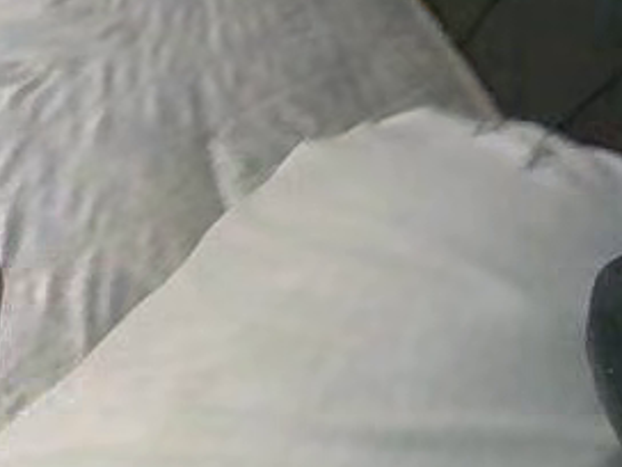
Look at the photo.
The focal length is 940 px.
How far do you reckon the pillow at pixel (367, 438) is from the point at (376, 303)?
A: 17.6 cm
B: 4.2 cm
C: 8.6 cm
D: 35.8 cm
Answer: C
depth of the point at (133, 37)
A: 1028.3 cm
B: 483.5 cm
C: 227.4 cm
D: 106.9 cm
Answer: D
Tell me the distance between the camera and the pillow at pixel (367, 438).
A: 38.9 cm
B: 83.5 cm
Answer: A
